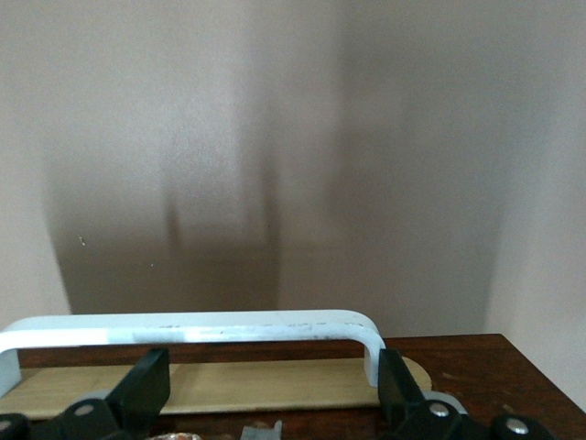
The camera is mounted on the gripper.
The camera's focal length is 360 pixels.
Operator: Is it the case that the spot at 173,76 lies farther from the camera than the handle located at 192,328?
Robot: yes
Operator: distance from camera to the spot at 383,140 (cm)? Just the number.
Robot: 25.9
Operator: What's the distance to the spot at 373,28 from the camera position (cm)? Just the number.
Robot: 23.5
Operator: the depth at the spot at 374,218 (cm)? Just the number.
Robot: 27.8
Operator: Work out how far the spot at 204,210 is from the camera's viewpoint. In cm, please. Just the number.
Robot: 27.0
